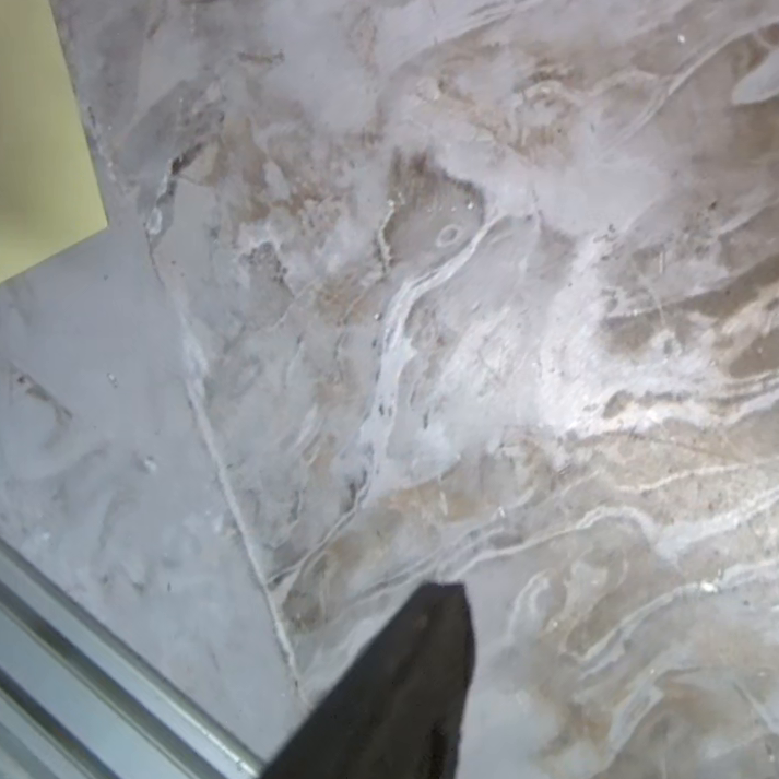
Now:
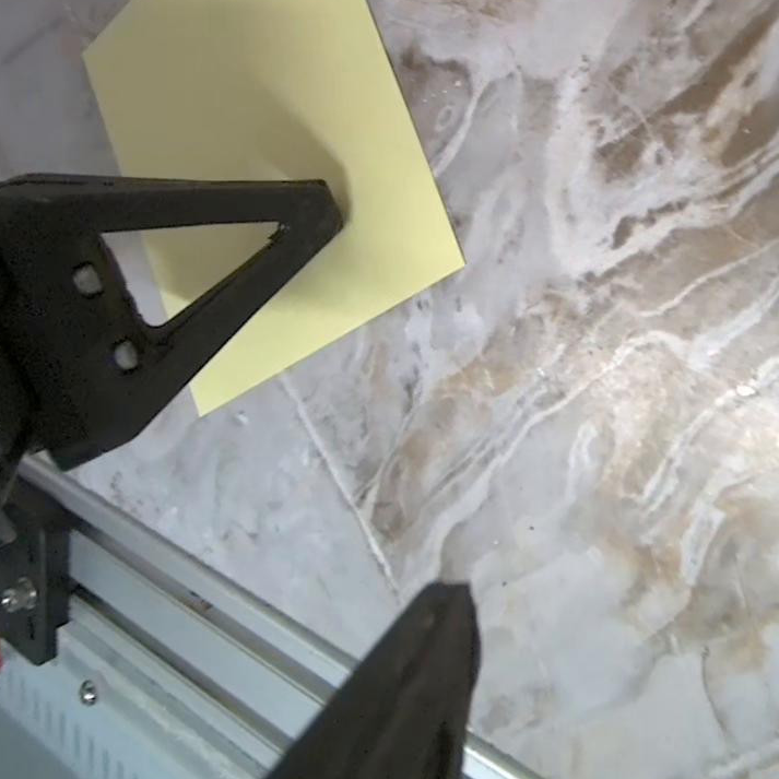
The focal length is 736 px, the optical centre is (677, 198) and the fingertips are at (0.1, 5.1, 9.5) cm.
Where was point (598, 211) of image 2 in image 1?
[593, 377]
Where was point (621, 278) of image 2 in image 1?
[604, 447]
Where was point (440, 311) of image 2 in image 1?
[404, 423]
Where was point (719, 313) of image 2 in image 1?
[697, 509]
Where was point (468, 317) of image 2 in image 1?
[434, 437]
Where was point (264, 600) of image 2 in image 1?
[139, 654]
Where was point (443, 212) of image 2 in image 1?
[428, 326]
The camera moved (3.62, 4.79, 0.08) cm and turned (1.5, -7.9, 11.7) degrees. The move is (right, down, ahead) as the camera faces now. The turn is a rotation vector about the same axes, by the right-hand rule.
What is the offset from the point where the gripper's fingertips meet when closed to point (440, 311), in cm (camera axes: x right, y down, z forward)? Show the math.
Match in image 1: (404, 423)
Lens distortion: small
Corrected for the turn = (404, 423) rotated by (-1.5, 7.9, -11.7) degrees = (563, 475)
Shift in y = 475 - 311 = 164 px
Pixels from centre = 475 - 198 = 277 px
Depth = (focal length · move down - pixels from centre · move ahead) / shift = (736 · 4.79 - 277 · 0.08) / 164 = (3525.44 - 22.16) / 164 = 3503.28 / 164 = 21.4 cm
Right of the camera ≈ -6.9 cm
Down from the camera ≈ 3.1 cm
From the fingertips = (right, down, depth) - fingertips = (-6.9, 3.1, 21.4) - (0.1, 5.1, 9.5) = (-7.0, -2.0, 11.9) cm
Between the fingers? no
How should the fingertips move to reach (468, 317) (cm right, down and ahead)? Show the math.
Match in image 1: (434, 437)
Lens distortion: small
Corrected for the turn = (434, 437) rotated by (-1.5, 7.9, -11.7) degrees = (593, 484)
Shift in y = 484 - 317 = 167 px
Pixels from centre = 484 - 198 = 286 px
Depth = (focal length · move down - pixels from centre · move ahead) / shift = (736 · 4.79 - 286 · 0.08) / 167 = (3525.44 - 22.88) / 167 = 3502.56 / 167 = 21.0 cm
Right of the camera ≈ -5.9 cm
Down from the camera ≈ 3.2 cm
From the fingertips = (right, down, depth) - fingertips = (-5.9, 3.2, 21.0) - (0.1, 5.1, 9.5) = (-6.0, -1.9, 11.5) cm
Between the fingers? no
